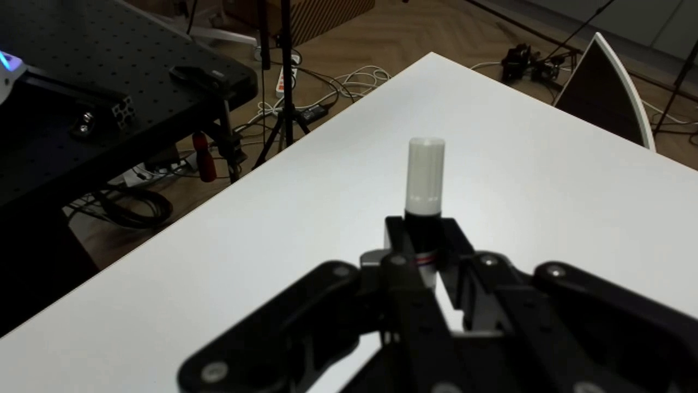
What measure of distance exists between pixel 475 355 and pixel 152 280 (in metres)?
0.381

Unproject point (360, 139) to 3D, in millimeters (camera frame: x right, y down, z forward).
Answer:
(13, -83, 566)

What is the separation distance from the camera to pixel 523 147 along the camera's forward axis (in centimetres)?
58.8

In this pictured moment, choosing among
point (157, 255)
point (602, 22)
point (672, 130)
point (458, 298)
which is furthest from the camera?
point (602, 22)

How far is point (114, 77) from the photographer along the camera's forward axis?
21.08 inches

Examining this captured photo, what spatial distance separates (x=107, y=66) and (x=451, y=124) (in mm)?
496

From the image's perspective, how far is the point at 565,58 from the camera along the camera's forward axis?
2.222 meters

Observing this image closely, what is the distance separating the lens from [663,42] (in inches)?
92.01

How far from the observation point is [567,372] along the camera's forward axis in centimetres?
7.4

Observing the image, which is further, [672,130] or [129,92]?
[672,130]

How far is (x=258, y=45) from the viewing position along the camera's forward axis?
82.09 inches

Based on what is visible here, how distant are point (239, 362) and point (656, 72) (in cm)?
306.7

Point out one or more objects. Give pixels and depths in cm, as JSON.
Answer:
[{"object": "black bench", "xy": [136, 71], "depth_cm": 54.9}, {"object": "tripod", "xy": [288, 71], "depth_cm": 98.9}]

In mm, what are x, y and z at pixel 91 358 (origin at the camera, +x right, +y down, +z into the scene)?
(-221, 137, 342)

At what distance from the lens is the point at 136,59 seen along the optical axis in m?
0.566

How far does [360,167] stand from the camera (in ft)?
1.728

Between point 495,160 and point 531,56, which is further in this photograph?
point 531,56

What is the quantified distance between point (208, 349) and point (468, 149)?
0.534 metres
